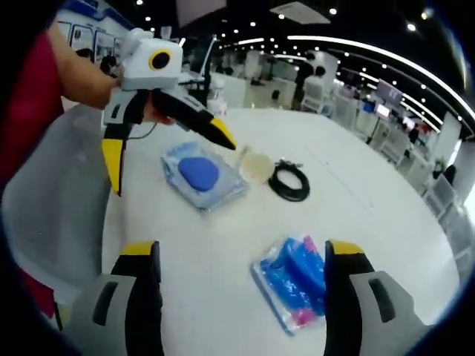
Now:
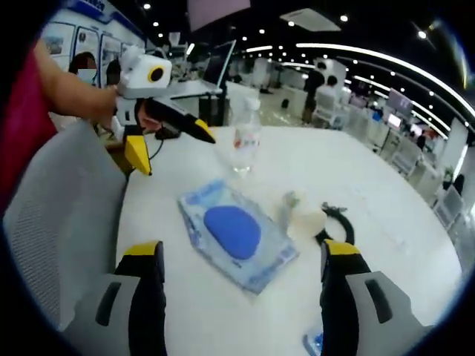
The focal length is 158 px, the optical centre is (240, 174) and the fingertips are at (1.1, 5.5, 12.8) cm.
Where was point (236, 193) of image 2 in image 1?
[205, 149]
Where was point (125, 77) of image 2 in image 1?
[123, 64]
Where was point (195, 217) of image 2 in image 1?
[172, 164]
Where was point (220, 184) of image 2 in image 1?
[193, 143]
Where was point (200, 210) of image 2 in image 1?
[175, 159]
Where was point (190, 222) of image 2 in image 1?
[167, 167]
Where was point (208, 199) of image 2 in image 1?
[183, 153]
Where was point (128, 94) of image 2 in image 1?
[126, 85]
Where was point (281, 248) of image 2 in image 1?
[234, 184]
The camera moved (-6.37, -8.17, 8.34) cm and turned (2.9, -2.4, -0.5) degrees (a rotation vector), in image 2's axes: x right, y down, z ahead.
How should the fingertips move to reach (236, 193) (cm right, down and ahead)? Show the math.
Same point in image 1: (205, 149)
Lens distortion: small
Corrected for the turn = (205, 149) rotated by (-2.9, 2.4, 0.5) degrees = (212, 157)
Disparity in y = 157 - 193 = -36 px
Pixels from centre = 157 - 174 = -17 px
Depth = (focal length * move down - pixels from centre * move ahead) / disparity = (158 * (-8.17) - (-17) * 8.34) / (-36) = (-1290.86 - (-141.78)) / (-36) = -1149.08 / (-36) = 31.9 cm
Right of the camera = (x - centre x) * depth / focal length = (236 - 240) * 31.9 / 158 = -0.8 cm
Down from the camera = (y - centre y) * depth / focal length = (193 - 174) * 31.9 / 158 = 3.8 cm
From the fingertips = (right, down, depth) - fingertips = (-0.8, 3.8, 31.9) - (1.1, 5.5, 12.8) = (-1.9, -1.7, 19.1) cm
Between the fingers? no
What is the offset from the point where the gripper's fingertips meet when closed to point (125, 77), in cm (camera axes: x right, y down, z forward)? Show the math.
Same point in image 1: (123, 64)
Lens distortion: too large to triangulate
Estimated depth: about 14.3 cm
Right of the camera: about -16.1 cm
Down from the camera: about -13.6 cm
From the fingertips = (right, down, depth) - fingertips = (-16.1, -13.6, 14.3) - (1.1, 5.5, 12.8) = (-17.2, -19.1, 1.5) cm
Between the fingers? no
